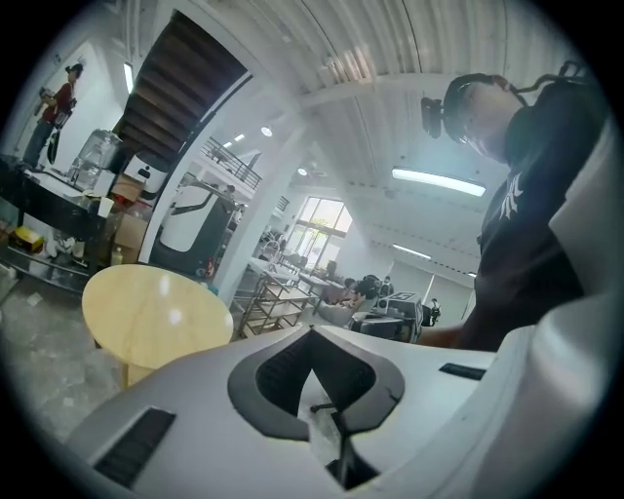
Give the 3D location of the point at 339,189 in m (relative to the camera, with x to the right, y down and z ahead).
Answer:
(0.514, -1.276, 2.822)

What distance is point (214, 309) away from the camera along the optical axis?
0.577 meters

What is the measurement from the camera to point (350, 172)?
252.6cm

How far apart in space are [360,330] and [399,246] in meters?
4.752

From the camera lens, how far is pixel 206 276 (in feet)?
5.310

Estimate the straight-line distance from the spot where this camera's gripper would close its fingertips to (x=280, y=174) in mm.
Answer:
1808

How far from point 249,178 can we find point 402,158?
22.514ft

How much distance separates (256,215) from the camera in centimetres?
153.6

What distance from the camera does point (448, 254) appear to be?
3.568 m

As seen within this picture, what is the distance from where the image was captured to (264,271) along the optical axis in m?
1.440

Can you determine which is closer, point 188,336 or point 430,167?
point 188,336

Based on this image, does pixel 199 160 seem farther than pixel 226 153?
No

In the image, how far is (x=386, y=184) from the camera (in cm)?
240.5

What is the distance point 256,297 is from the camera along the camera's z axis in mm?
1477

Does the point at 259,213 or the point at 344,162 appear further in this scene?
the point at 344,162

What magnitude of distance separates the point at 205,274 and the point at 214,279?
0.598 feet

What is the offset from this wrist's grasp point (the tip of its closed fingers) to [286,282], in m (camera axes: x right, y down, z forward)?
(-0.378, 0.337, 1.786)

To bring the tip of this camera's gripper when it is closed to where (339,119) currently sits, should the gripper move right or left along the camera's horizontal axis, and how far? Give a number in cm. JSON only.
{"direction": "right", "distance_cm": 32.9}

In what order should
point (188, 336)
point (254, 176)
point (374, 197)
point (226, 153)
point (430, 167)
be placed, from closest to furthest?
point (188, 336) < point (430, 167) < point (374, 197) < point (226, 153) < point (254, 176)

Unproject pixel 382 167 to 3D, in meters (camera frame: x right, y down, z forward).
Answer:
(1.097, -1.376, 2.053)

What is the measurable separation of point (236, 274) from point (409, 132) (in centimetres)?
263.1

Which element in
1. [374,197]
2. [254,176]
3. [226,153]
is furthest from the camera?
[254,176]

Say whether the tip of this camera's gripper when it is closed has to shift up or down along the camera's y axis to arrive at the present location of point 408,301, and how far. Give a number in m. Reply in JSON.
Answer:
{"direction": "down", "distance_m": 0.046}

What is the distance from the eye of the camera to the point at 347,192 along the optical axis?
2.934 meters

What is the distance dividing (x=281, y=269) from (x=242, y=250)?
2.511ft

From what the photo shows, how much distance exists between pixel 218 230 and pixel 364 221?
3919 mm

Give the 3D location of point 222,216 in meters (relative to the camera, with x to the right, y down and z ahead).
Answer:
(-1.115, -0.436, 1.603)
